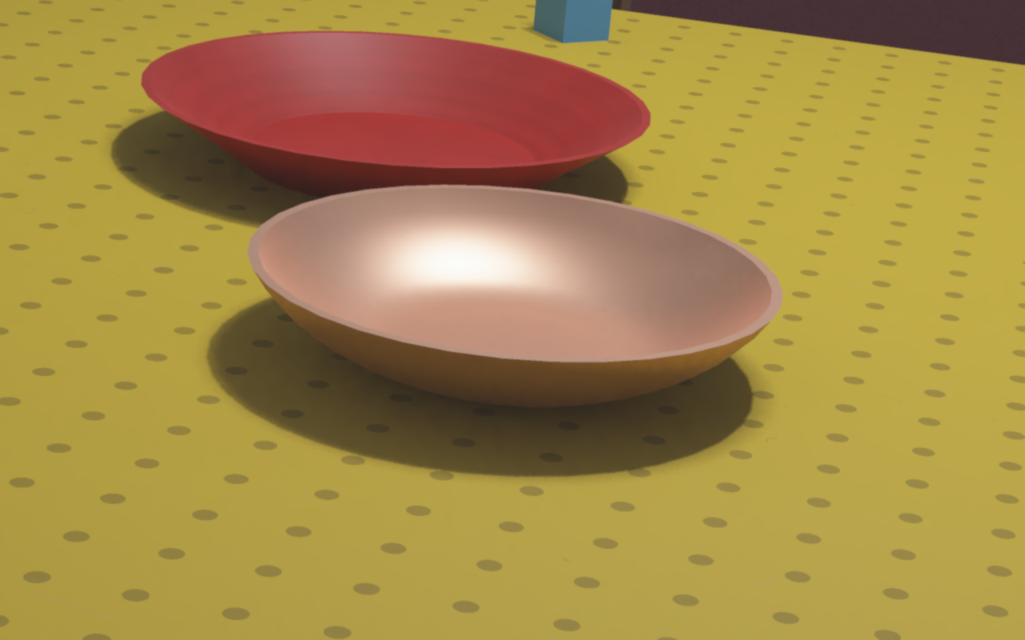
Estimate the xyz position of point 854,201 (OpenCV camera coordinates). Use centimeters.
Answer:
(11.9, -4.1, 88.8)

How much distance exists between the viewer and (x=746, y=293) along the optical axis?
2.345 feet

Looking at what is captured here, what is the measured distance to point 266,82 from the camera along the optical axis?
91.9 cm

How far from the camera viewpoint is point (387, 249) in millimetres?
747

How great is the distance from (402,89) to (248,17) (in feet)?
0.495

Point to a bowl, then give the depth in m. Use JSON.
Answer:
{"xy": [513, 291], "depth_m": 0.749}

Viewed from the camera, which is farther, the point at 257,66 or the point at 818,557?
the point at 257,66

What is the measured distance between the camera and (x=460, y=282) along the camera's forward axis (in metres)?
0.749

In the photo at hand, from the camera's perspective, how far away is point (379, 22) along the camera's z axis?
1.076m

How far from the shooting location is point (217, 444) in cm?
63.6

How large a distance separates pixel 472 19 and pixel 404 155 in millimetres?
232

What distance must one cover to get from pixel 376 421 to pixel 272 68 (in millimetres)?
295

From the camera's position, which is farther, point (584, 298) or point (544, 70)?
point (544, 70)

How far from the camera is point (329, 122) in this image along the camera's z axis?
2.978 ft

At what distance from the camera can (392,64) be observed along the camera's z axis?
0.944 metres

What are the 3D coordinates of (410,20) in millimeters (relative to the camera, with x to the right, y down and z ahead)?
(-43, -127, 1085)

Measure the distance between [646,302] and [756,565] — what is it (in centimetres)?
15.6

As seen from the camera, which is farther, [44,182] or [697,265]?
[44,182]
